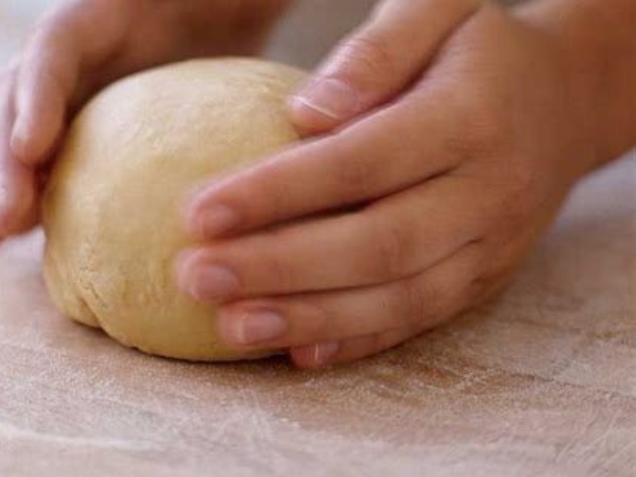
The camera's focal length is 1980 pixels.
Query: 5 cm of clearance, enough for the kneaded dough @ (150, 195)? Reply YES or NO.
Result: NO.
Query: Need depth of the kneaded dough @ (150, 195) from the camera.
Result: 70.2 cm.
